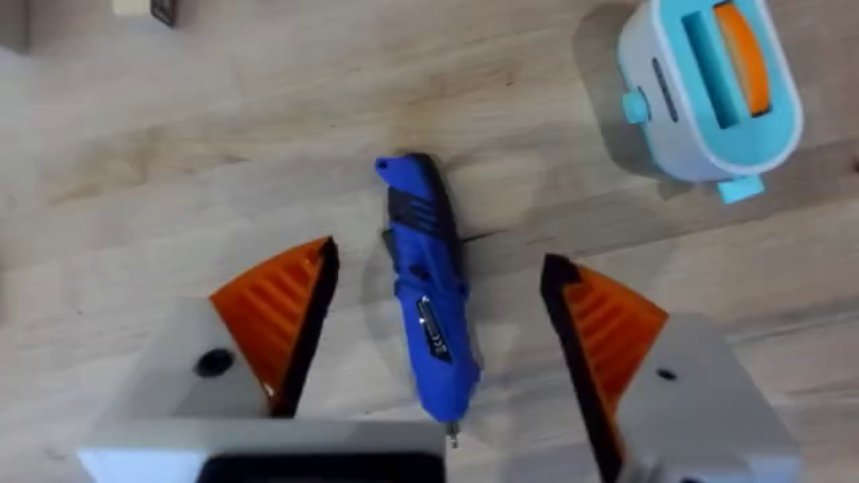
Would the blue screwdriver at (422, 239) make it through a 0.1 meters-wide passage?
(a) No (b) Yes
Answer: b
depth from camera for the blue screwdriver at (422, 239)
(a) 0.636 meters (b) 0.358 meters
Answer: b
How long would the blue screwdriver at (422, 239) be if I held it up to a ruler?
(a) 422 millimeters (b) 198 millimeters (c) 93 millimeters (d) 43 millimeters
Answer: b
